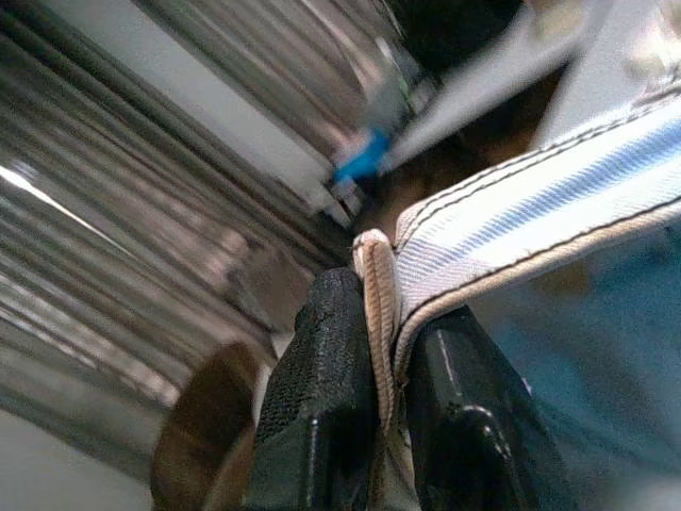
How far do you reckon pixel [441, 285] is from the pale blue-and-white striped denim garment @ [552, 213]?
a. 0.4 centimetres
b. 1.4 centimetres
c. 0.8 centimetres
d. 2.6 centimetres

d

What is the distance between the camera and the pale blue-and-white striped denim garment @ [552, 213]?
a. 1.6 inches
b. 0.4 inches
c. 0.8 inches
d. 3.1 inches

d

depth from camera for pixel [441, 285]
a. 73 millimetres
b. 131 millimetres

a

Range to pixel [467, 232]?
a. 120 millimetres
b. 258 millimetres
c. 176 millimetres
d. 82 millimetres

d

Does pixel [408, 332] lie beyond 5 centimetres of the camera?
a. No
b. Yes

b

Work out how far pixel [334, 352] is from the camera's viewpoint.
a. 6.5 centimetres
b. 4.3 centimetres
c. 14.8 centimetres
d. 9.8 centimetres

a

